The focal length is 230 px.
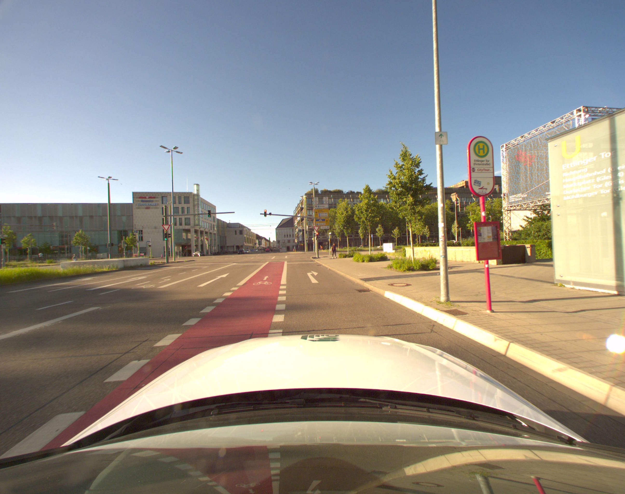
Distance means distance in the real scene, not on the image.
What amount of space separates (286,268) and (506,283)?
496 inches

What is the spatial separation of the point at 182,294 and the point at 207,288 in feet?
3.92

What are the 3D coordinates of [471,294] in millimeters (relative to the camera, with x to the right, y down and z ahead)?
(4018, 1264, 6072)

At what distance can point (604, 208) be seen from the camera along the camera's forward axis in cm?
567

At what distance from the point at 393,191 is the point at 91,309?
531 inches

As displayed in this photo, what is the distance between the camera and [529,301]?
5.37 metres

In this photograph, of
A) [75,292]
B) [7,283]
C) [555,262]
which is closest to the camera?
[555,262]

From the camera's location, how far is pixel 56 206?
229 feet

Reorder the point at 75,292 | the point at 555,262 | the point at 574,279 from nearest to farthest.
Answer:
the point at 574,279 < the point at 555,262 < the point at 75,292

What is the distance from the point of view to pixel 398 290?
23.2ft

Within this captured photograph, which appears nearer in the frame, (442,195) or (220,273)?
(442,195)

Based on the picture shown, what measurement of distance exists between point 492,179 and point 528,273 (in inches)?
266

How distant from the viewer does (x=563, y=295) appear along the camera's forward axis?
18.6 feet

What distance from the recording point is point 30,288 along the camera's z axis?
987 centimetres

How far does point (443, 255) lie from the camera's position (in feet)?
17.7

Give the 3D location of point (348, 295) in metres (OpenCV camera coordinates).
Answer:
(0.99, 1.54, 7.31)

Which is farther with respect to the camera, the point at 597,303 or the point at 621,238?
the point at 621,238

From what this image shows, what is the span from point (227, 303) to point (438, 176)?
6304mm

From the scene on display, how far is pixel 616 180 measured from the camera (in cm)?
541

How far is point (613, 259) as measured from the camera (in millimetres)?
5534

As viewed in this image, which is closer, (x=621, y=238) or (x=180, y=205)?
(x=621, y=238)

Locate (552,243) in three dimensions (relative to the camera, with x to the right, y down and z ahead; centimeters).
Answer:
(683, -7, 678)

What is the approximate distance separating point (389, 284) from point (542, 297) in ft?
12.7
